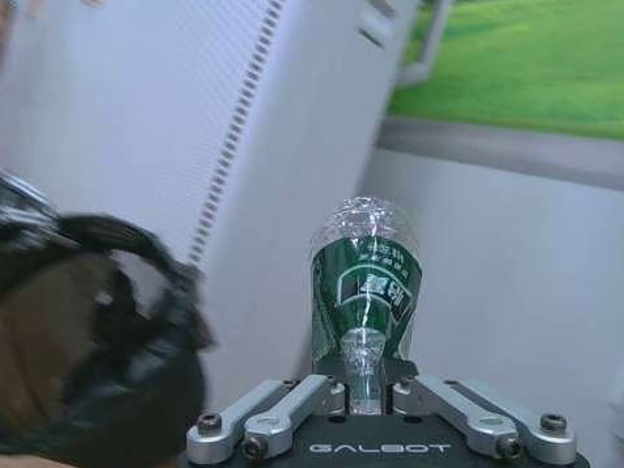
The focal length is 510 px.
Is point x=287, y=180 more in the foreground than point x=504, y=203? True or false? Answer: True.
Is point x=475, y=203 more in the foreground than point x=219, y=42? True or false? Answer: False.
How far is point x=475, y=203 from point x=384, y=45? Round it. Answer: 37 cm.
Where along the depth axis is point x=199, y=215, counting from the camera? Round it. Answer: 81 cm.
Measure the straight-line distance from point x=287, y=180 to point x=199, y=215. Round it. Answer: 16 cm.
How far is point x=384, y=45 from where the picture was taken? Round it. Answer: 92 cm.
